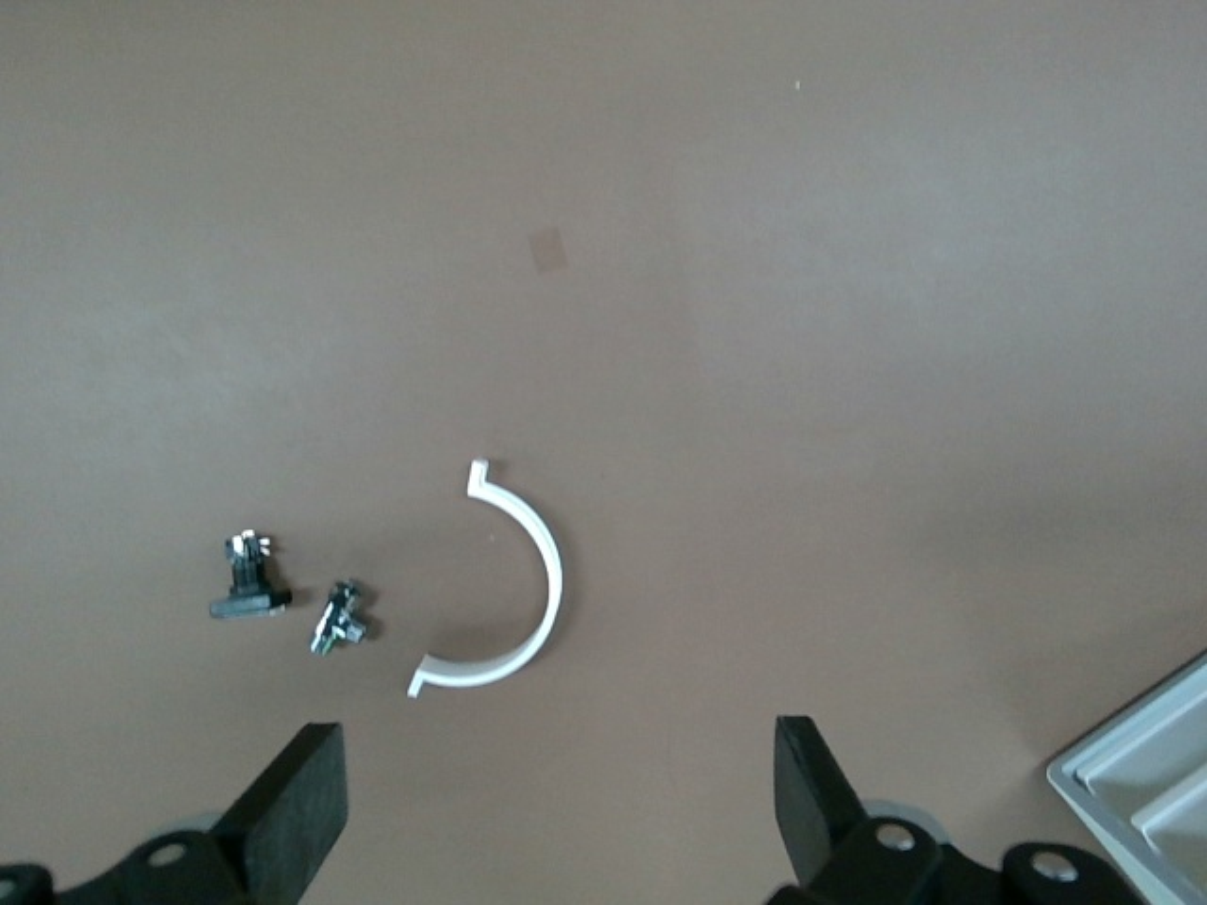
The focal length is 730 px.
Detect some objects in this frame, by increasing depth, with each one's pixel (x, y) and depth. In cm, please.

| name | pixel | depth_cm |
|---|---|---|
| gray plastic tray | [1138, 779] | 54.2 |
| black metal connector | [251, 592] | 56.8 |
| black metal connector | [336, 625] | 57.5 |
| white curved plastic part | [434, 670] | 57.8 |

